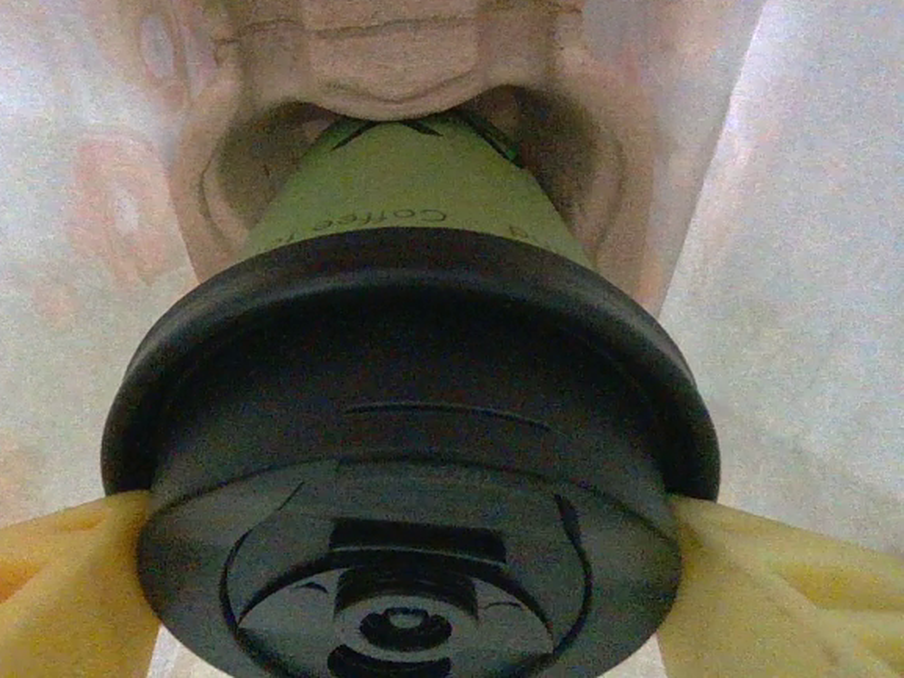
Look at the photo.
- I need the pulp carrier at (387,21) at the bag at (27,240). Do I move it left or right in the picture?
- left
- To get to the bag at (27,240) in this view, which way must the takeout coffee at (411,396) slide, left or right?
- left
- The pulp carrier at (387,21) is the target. Does the takeout coffee at (411,396) need to go farther from the camera or closer to it to reach it? Answer with one word.
- farther
- Does the bag at (27,240) have to move farther from or closer to the camera to get to the takeout coffee at (411,396)?
- closer
